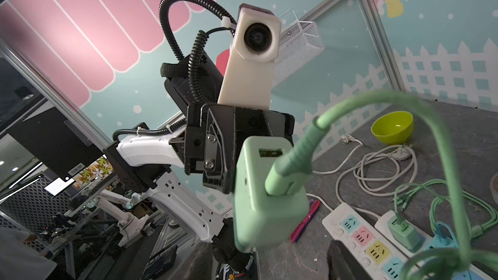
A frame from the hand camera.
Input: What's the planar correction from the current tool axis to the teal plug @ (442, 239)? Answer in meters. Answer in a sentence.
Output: Move the gripper 0.252m to the right and 0.170m down.
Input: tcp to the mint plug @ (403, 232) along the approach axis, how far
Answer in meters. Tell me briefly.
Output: About 0.185m.
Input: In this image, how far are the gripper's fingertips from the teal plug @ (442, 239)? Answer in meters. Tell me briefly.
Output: Approximately 0.339m.
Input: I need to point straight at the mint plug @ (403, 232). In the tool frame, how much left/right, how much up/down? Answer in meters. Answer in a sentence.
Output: To center the mint plug @ (403, 232) on the tool axis, the gripper moves 0.222m to the right and 0.195m down.
